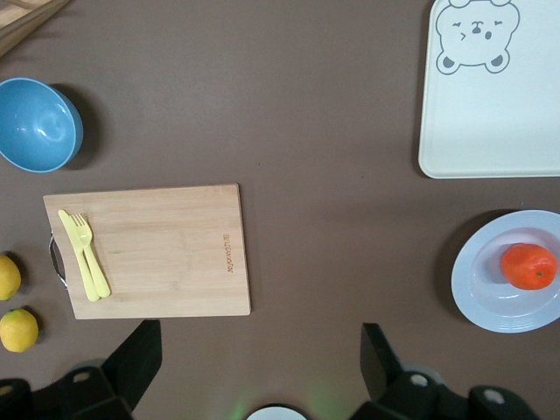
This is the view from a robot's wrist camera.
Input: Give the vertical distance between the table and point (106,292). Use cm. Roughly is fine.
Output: about 2 cm
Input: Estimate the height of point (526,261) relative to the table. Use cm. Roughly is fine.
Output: about 5 cm
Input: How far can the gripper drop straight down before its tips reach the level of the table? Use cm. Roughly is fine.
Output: about 41 cm
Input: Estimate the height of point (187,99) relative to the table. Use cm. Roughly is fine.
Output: about 0 cm
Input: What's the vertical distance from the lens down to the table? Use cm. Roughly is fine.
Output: about 55 cm
